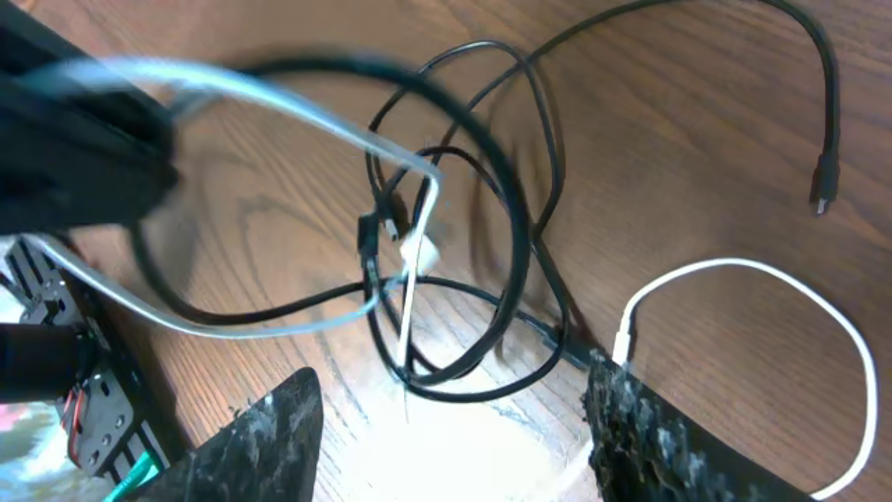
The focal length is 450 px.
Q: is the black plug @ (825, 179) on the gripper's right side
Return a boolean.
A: true
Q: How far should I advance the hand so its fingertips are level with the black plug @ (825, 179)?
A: 149 mm or so.
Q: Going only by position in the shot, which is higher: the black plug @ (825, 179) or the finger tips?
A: The black plug @ (825, 179) is higher in the shot.
